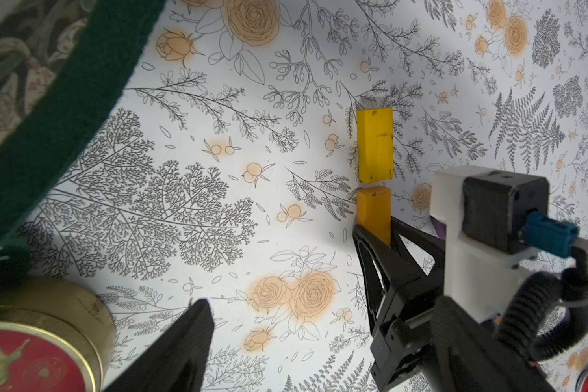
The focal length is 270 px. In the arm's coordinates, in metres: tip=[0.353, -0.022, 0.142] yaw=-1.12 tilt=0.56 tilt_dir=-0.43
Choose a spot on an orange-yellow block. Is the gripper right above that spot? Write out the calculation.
Orange-yellow block: at (374, 211)
Spot straight below the gripper: (250, 210)
Gap right in the picture ~ 0.102 m
Gap up in the picture ~ -0.009 m
Picture right, in the arm's axes = (cos(yaw), sin(yaw)) = (cos(-1.12), sin(-1.12)) = (0.436, -0.900)
Picture up, in the arm's axes = (-sin(yaw), cos(yaw)) = (0.900, 0.436)
Move = gap right * picture right + gap up * picture up = 0.102 * (0.436, -0.900) + (-0.009) * (0.900, 0.436) = (0.036, -0.096) m
Target = tip + move = (0.353, -0.022) + (0.036, -0.096) = (0.389, -0.118) m
Length of the move = sqrt(0.036**2 + (-0.096)**2) = 0.103 m
Lined up (within 0.02 m)? 0.103 >= 0.02, so no
